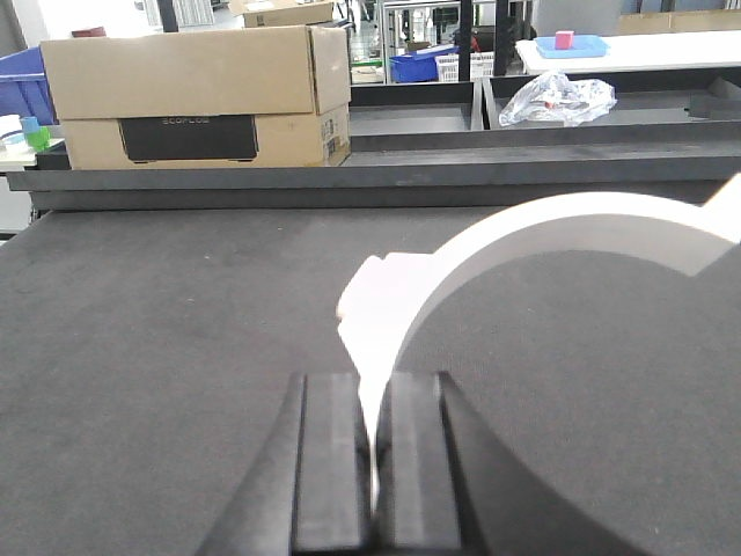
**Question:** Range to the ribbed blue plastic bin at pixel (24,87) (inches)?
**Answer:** It's about 68.1 inches away.

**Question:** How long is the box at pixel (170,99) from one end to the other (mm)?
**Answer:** It comes to about 531 millimetres.

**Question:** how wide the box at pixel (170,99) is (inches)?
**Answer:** Around 9.1 inches across.

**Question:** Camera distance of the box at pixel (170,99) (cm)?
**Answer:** Depth: 99.8 centimetres.

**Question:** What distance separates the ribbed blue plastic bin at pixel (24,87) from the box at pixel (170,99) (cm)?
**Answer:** Approximately 103.6 centimetres.

